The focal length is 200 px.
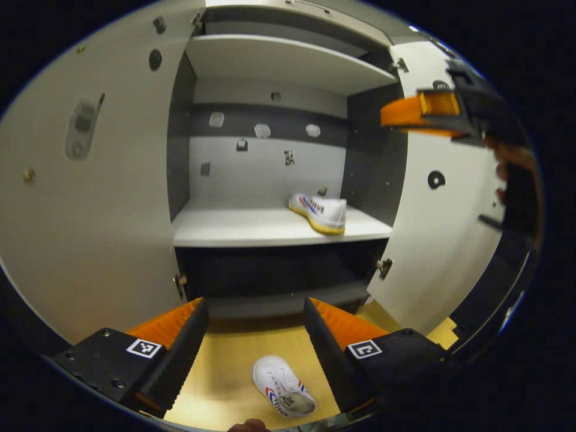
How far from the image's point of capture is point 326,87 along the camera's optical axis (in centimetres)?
44.6

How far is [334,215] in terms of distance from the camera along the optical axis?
0.349 meters

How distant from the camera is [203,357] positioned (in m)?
0.304

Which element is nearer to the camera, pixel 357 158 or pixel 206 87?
pixel 206 87

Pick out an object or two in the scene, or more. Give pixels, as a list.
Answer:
- wooden floor (227,371)

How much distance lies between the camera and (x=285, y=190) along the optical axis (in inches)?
21.74

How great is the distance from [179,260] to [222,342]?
28.6 centimetres

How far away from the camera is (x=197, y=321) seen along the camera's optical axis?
4.11 inches

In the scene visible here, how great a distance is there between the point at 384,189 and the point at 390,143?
128 mm

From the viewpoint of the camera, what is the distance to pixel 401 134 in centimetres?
34.5

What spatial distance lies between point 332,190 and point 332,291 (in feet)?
1.111

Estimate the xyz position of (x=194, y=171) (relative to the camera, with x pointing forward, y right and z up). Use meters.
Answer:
(0.460, -0.248, 0.140)

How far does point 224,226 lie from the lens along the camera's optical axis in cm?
34.9

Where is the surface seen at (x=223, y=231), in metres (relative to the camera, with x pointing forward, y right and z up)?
(0.326, -0.114, -0.032)

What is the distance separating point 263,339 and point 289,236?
33.0 cm

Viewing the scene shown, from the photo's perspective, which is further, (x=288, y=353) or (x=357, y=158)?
(x=357, y=158)

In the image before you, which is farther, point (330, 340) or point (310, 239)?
point (310, 239)

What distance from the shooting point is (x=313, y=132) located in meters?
0.501
